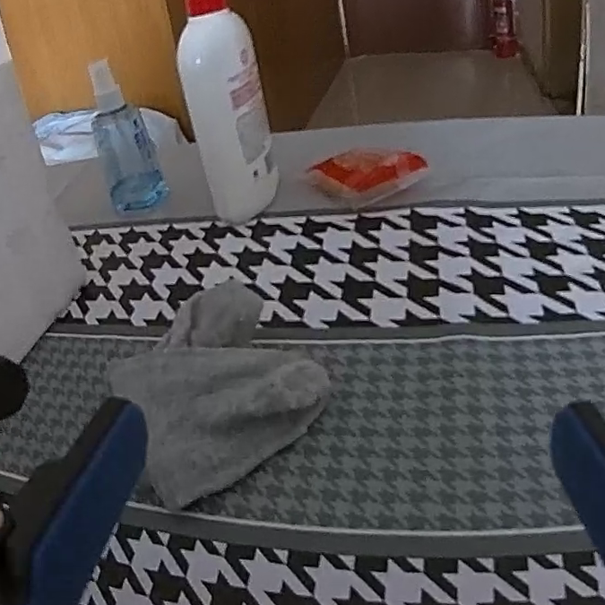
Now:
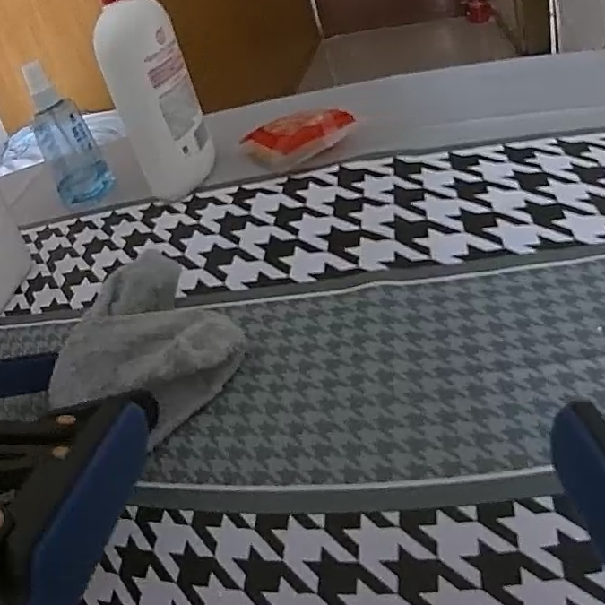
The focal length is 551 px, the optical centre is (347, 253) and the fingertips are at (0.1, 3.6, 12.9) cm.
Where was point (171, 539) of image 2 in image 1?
[204, 568]
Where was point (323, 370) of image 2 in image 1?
[413, 419]
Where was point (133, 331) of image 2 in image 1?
[216, 364]
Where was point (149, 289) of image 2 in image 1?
[231, 320]
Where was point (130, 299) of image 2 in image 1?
[210, 329]
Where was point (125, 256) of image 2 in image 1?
[188, 276]
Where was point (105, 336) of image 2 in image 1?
[186, 366]
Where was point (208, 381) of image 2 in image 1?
[294, 421]
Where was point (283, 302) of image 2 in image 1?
[367, 346]
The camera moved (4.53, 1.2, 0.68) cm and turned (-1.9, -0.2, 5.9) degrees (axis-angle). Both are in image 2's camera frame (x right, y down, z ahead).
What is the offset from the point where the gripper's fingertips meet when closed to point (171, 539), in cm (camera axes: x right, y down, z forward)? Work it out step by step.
Match in image 1: (204, 568)
Lens distortion: too large to triangulate
Estimated depth: about 16.8 cm
Right of the camera: about -6.2 cm
Down from the camera: about 10.1 cm
From the fingertips = (right, down, depth) - fingertips = (-6.2, 10.1, 16.8) - (0.1, 3.6, 12.9) = (-6.3, 6.5, 3.9) cm
Between the fingers? no
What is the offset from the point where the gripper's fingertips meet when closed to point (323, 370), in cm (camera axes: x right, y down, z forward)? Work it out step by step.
Match in image 1: (413, 419)
Lens distortion: small
With the camera's turn undone = (413, 419) rotated by (1.9, 0.2, -5.9) degrees = (430, 392)
Parallax in x = 430 - 323 = 107 px
Pixels from centre = 430 - 347 = 83 px
Depth = (focal length * move right - pixels from centre * move ahead) / parallax = (551 * 4.53 - 83 * 0.68) / 107 = (2496.03 - 56.44) / 107 = 2439.59 / 107 = 22.8 cm
Right of the camera = (x - centre x) * depth / focal length = (323 - 347) * 22.8 / 551 = -1.0 cm
Down from the camera = (y - centre y) * depth / focal length = (370 - 253) * 22.8 / 551 = 4.8 cm
From the fingertips = (right, down, depth) - fingertips = (-1.0, 4.8, 22.8) - (0.1, 3.6, 12.9) = (-1.1, 1.2, 9.9) cm
Between the fingers? no
